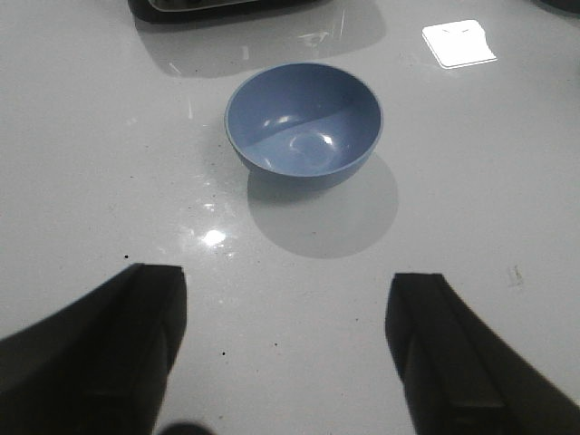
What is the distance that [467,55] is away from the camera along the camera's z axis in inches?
19.68

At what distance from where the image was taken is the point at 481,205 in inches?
15.17

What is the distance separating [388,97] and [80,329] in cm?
43.1

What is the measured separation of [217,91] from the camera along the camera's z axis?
1.570ft

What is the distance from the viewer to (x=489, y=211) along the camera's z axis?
38.1 cm

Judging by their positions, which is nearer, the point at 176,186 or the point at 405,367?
the point at 405,367

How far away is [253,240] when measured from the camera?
0.371 meters

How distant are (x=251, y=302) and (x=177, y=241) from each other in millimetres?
84

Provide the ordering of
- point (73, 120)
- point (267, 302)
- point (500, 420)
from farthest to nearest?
point (73, 120)
point (267, 302)
point (500, 420)

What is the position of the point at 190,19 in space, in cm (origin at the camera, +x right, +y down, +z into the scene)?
(-12.0, -21.3, 53.5)

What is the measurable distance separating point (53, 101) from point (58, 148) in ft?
0.230

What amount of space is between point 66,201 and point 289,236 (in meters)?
0.202

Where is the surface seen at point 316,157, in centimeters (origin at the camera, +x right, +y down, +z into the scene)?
(2.5, -3.8, 41.9)

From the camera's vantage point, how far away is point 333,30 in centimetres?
53.3

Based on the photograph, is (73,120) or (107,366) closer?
(107,366)

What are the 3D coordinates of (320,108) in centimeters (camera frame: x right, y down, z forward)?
(2.9, -8.7, 43.4)

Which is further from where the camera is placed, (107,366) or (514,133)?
(514,133)

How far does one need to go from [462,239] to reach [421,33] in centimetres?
27.6

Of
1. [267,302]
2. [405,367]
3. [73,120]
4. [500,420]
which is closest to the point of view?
[500,420]

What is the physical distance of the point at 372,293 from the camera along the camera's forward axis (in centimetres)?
34.2

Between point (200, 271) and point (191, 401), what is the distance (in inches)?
3.77

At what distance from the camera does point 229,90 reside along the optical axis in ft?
1.572

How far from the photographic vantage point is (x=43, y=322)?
8.1 cm
